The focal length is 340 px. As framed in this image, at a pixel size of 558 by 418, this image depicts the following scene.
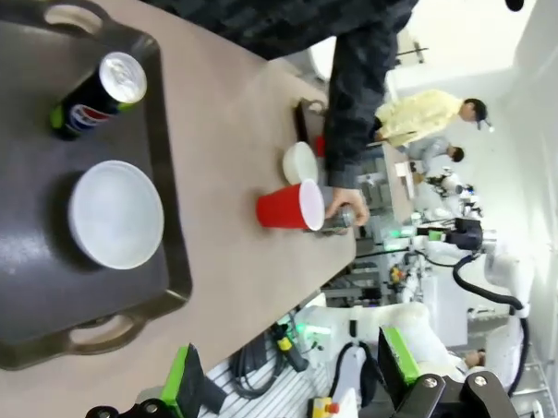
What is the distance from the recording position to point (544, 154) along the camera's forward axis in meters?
3.157

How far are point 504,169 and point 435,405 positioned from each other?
498.4 centimetres

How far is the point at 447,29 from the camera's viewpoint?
3506mm

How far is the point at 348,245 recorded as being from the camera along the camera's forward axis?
4.001 ft

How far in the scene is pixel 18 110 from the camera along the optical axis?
0.268 m

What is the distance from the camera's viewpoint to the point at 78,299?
1.046 feet

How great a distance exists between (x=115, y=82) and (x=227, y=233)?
0.371m

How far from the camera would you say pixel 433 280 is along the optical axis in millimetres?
2344

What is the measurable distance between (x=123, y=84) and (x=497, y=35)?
4728 millimetres

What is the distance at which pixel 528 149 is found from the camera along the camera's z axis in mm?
3502

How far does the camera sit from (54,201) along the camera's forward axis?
308 mm

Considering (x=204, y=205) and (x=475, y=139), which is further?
(x=475, y=139)

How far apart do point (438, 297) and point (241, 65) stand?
2.229 m

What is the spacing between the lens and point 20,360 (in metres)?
0.231

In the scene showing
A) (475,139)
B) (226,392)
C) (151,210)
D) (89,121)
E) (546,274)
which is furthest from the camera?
(475,139)

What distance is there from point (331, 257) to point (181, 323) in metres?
0.645

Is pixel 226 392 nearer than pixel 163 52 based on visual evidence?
No

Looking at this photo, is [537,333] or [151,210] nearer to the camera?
[151,210]

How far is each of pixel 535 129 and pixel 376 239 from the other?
9.206 feet

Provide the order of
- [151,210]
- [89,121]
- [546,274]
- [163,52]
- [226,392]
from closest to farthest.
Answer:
1. [89,121]
2. [151,210]
3. [163,52]
4. [226,392]
5. [546,274]

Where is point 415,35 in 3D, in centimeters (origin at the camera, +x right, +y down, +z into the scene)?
(177.8, -225.1, 370.4)

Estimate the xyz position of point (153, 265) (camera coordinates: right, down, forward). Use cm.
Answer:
(-17.0, 7.6, 43.0)

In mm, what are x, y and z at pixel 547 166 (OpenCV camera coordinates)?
(3273, -538, 3130)
